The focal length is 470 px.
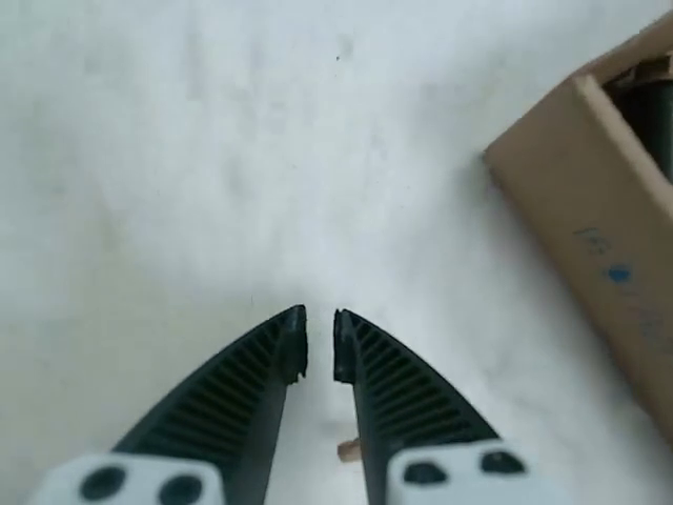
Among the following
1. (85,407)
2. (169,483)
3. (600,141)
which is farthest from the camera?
(85,407)

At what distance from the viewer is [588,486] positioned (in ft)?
0.47

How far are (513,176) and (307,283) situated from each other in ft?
0.23

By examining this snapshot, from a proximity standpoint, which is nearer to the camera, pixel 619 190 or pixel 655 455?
pixel 619 190

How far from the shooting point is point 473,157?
15.4cm

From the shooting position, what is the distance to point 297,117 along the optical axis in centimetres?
15.4

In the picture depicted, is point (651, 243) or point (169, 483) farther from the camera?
point (651, 243)

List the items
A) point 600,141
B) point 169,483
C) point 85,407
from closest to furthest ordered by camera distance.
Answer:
point 169,483, point 600,141, point 85,407

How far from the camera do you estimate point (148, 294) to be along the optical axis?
0.476 ft

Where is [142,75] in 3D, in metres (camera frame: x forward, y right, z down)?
(0.154, -0.066, -0.057)

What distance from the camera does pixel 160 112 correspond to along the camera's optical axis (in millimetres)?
152

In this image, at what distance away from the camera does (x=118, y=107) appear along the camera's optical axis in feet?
0.50

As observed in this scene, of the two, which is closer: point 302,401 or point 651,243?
point 651,243

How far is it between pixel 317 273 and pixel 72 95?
0.10 meters

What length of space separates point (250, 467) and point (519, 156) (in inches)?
4.18

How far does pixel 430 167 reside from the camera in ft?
0.50

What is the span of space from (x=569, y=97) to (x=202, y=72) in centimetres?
11.0

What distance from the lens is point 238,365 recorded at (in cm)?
10.6

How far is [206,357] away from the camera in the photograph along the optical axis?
143 millimetres

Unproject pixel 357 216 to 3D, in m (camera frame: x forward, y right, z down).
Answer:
(0.151, 0.003, -0.012)

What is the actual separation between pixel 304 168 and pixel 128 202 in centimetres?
5.6

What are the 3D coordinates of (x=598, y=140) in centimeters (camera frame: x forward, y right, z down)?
(10.4, 5.5, -2.5)
